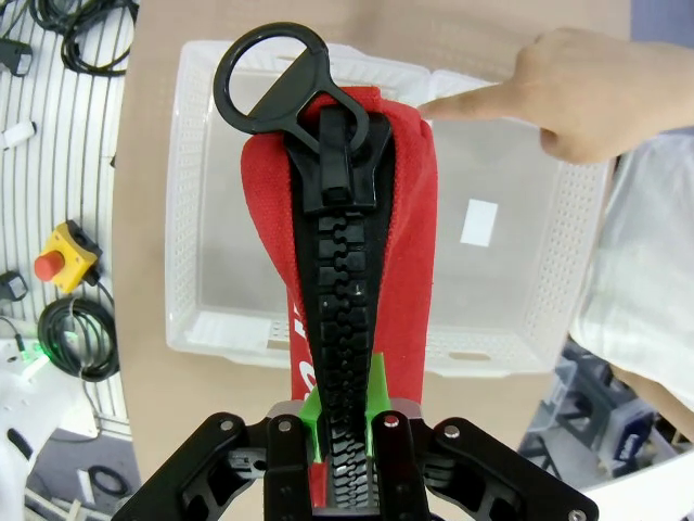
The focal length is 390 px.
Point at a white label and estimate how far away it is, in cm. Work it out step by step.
Pixel: (480, 216)
Edges: (474, 244), (483, 201)
Span in pixels = sqrt((483 - 474)^2 + (244 - 201)^2) = 44 px
Real span ≈ 4.9 cm
Depth = focal length * real span / span in pixels = 390 * 4.9 / 44 = 43.4 cm
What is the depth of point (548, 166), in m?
0.409
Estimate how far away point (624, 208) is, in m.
0.463
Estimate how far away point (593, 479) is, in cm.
153.7
